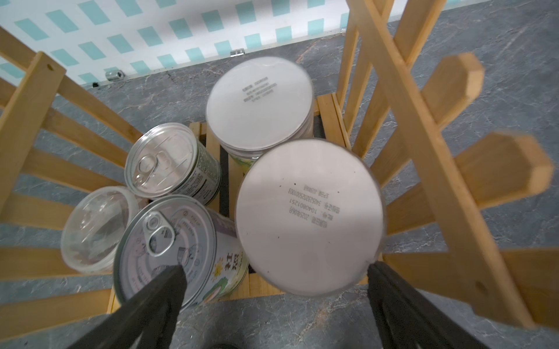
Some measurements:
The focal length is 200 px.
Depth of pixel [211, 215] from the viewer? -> 14.1 centimetres
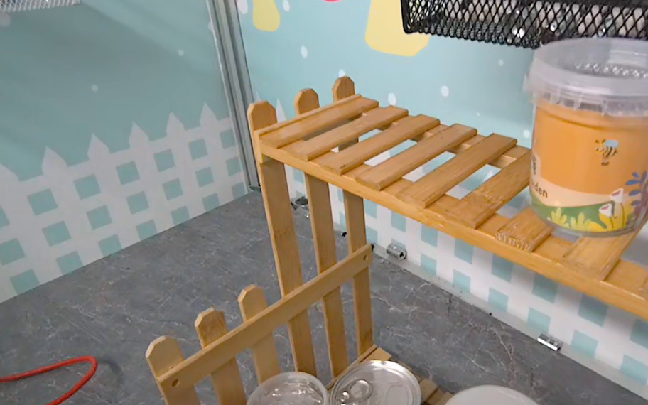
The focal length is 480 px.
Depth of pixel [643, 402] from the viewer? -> 43.1 centimetres
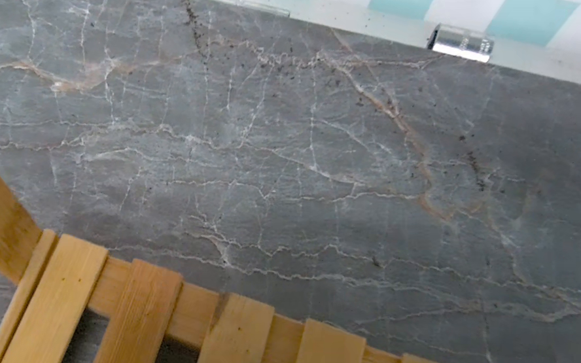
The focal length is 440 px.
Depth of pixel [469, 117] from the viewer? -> 22.7 centimetres
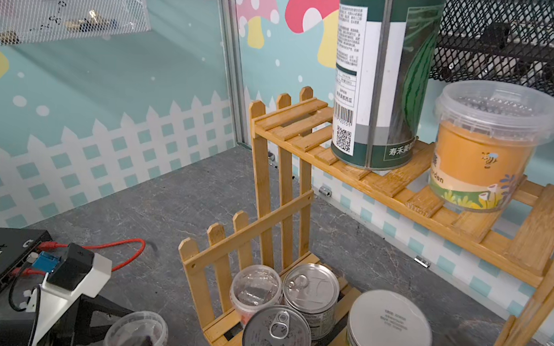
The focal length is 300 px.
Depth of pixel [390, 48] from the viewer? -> 20.4 centimetres
